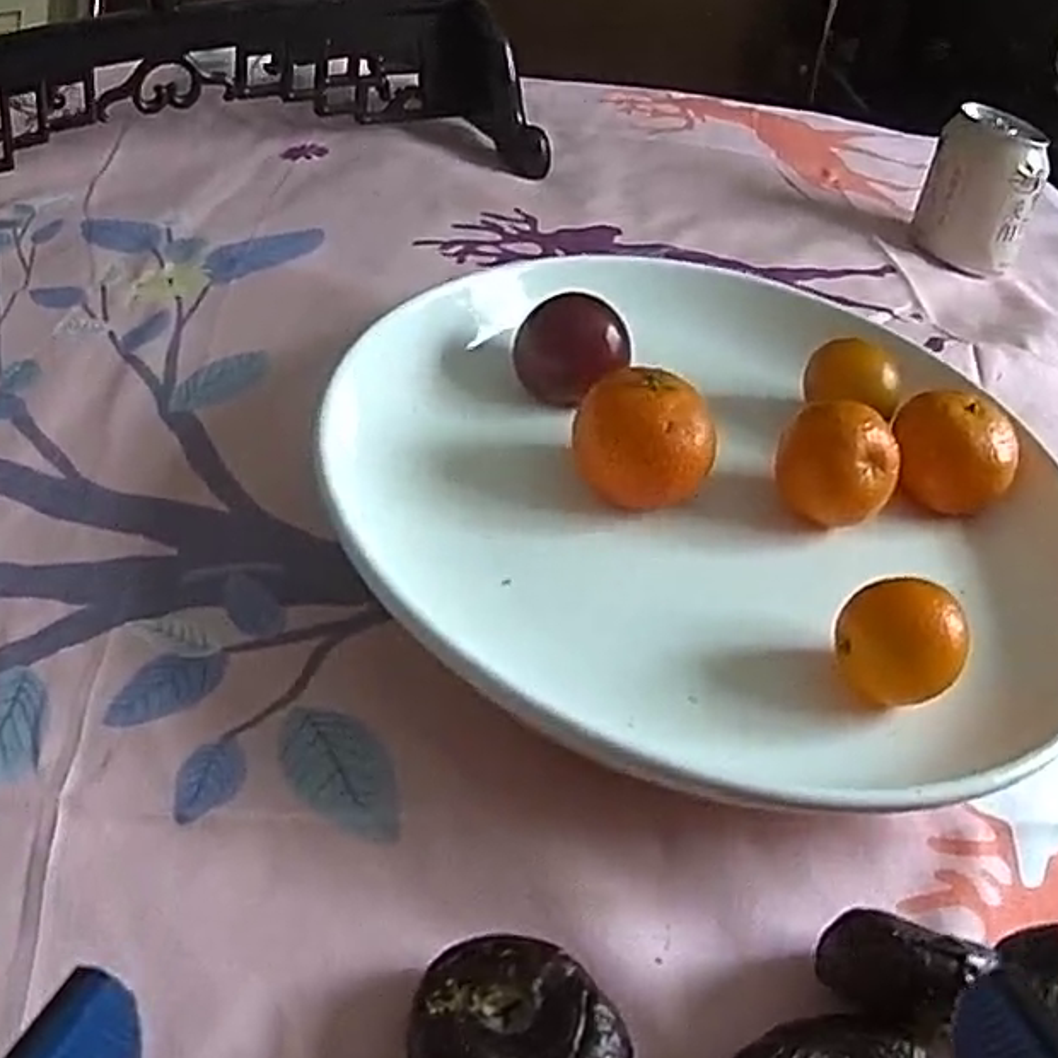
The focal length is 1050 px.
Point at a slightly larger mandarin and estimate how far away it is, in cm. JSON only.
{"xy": [640, 441], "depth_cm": 30.9}
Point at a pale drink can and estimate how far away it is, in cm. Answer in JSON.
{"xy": [990, 162], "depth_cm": 47.9}
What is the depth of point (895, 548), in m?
0.34
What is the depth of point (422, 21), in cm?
50.2
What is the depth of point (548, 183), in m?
0.53
